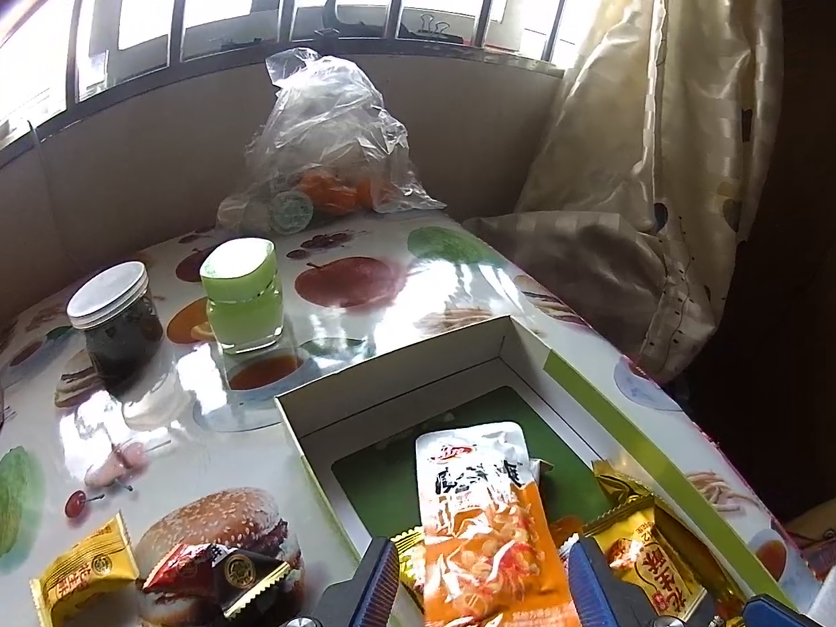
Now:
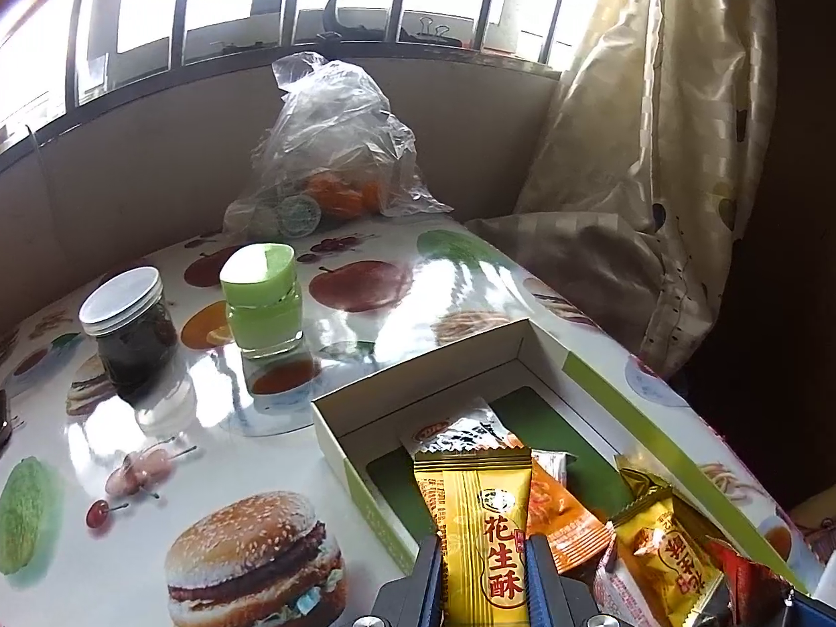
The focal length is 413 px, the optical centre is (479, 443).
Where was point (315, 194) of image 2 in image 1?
[307, 190]
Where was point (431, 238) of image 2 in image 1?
[423, 234]
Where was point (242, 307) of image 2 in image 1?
[222, 302]
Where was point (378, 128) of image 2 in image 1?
[370, 123]
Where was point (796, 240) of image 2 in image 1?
[802, 244]
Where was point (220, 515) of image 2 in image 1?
[188, 509]
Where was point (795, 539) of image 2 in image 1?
[791, 555]
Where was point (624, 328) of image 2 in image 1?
[624, 330]
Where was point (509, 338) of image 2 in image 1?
[489, 335]
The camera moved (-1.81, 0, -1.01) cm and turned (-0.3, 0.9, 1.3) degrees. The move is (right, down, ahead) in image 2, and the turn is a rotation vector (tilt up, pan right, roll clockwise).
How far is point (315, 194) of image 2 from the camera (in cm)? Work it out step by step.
Match in image 1: (307, 190)
Lens distortion: too large to triangulate
Depth by eye ≈ 34.1 cm
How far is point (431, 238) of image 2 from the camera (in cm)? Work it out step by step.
Match in image 1: (423, 234)
Lens distortion: too large to triangulate
Depth by eye ≈ 38.0 cm
